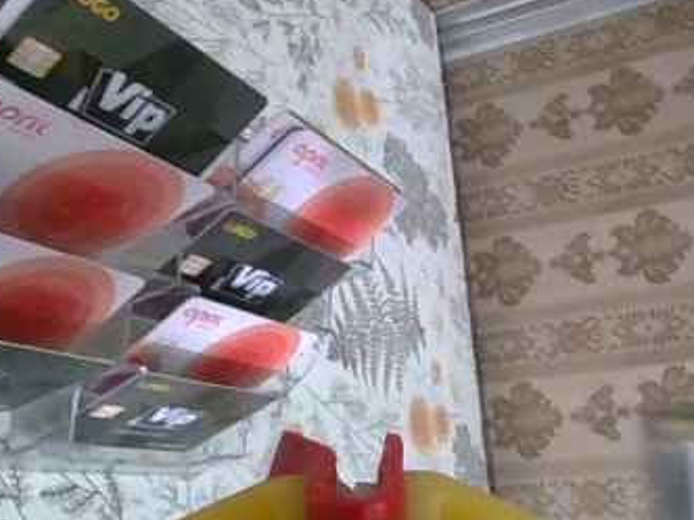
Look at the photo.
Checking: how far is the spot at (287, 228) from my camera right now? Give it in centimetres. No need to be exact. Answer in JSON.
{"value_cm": 31}
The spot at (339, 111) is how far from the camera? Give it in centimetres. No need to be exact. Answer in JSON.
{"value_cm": 57}
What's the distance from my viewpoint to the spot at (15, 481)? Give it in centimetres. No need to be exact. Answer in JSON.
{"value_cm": 29}
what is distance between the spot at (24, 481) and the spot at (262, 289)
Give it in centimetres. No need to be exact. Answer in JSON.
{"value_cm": 11}
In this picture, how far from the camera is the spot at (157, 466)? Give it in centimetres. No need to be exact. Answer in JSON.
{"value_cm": 35}
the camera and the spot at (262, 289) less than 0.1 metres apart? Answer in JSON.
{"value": false}
